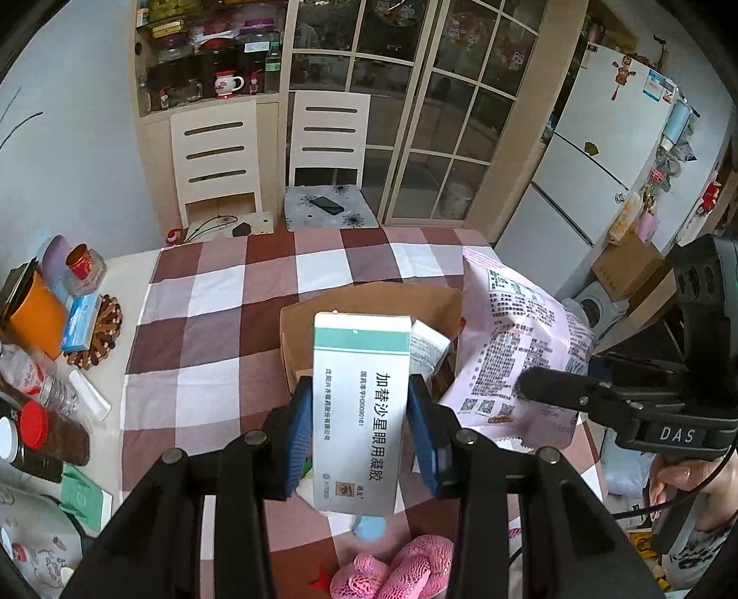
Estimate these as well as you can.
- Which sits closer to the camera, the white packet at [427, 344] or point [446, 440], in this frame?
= point [446, 440]
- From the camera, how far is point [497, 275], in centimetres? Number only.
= 15.7
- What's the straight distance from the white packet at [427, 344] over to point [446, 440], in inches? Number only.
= 11.5
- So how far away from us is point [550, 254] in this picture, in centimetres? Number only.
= 139.3
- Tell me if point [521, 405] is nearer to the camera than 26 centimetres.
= Yes
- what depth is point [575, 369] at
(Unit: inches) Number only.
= 5.4
